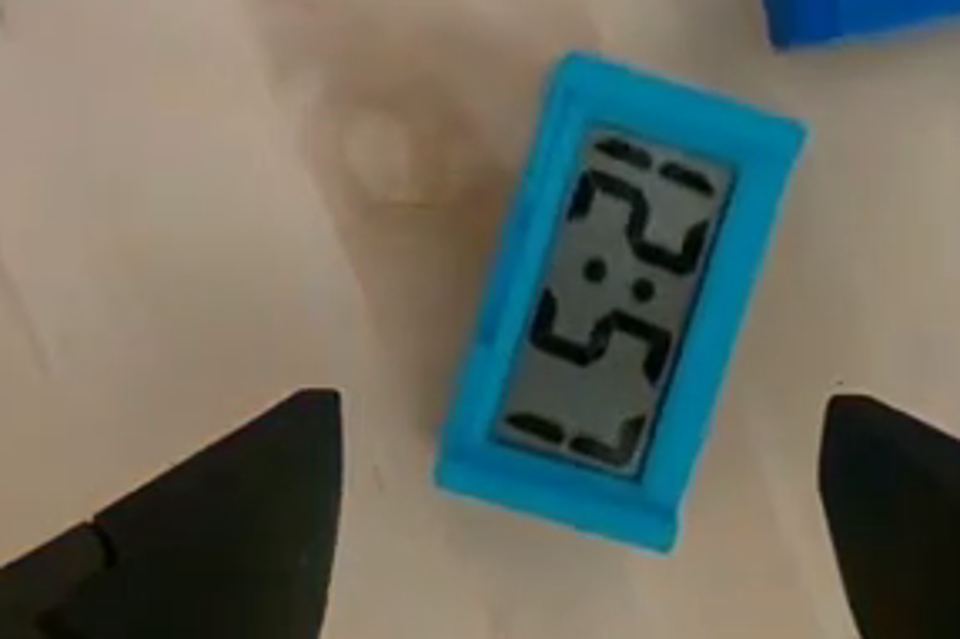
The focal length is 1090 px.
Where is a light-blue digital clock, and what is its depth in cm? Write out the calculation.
Location: (617, 292)
Edge pixels: (549, 515), (684, 84)
Apparent size = √((684 − 549)² + (515 − 84)²) = 452 px
True size ≈ 6.2 cm
Distance from the camera = focal length × true size / apparent size = 1090 × 6.2 / 452 = 15.0 cm
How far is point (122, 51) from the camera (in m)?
0.161
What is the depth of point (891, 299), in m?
0.169
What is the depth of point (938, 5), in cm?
15.1
